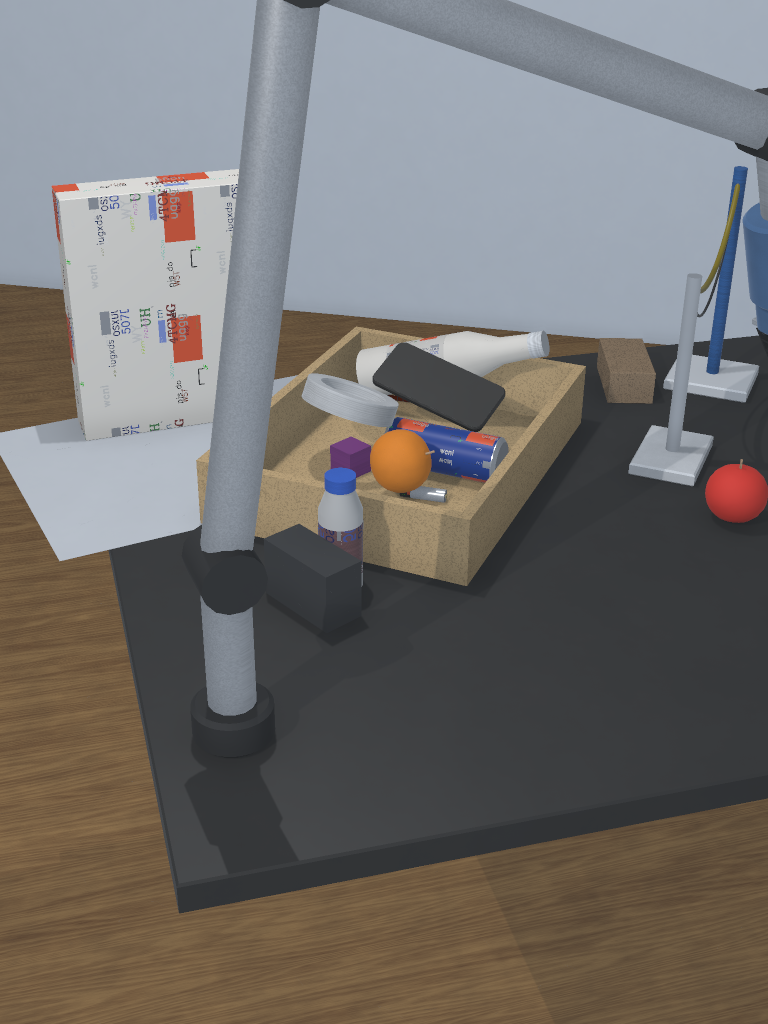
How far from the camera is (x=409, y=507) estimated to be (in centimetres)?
131.7

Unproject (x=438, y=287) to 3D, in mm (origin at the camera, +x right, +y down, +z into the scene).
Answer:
(159, -655, 3962)

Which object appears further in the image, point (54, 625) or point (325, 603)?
point (54, 625)

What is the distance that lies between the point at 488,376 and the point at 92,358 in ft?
1.555

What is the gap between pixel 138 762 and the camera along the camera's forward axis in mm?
2296

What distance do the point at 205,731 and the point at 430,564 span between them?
33.3cm

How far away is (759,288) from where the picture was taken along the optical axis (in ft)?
3.687

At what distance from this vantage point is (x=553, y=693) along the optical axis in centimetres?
118.5

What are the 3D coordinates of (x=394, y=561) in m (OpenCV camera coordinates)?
(0.010, 0.049, 1.355)

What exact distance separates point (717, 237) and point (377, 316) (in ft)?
3.295

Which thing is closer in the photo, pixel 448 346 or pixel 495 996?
pixel 448 346

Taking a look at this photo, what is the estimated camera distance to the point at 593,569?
4.470ft

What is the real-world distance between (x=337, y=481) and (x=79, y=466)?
1.349 feet

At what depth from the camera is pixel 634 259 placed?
3.794 metres

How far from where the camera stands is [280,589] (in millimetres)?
1298

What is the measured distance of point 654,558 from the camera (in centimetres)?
138.2

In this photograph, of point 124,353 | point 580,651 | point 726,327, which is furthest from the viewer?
point 726,327
